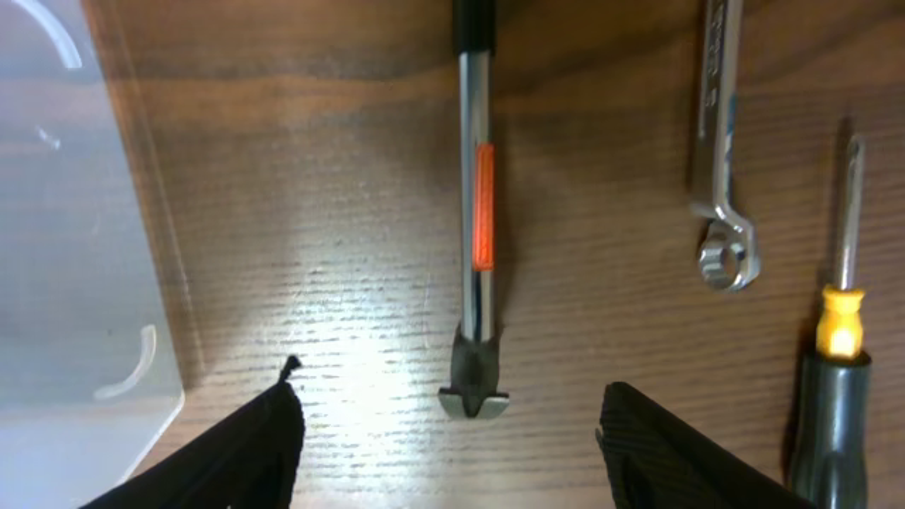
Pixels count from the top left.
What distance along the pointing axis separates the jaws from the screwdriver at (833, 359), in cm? About 5.6 centimeters along the axis.
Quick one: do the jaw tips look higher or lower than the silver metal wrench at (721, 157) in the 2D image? The jaw tips are lower in the 2D image.
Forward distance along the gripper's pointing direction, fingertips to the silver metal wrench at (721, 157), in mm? About 65 millimeters.
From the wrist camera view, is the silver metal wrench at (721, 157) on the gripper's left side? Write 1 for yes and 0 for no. 0
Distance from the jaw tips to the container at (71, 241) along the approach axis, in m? 0.077 meters ahead.
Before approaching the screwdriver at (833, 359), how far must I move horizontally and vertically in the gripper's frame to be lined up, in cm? You'd move 13.2 centimeters to the right and 2.7 centimeters down.
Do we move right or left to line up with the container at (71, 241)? Left, judging by the image.
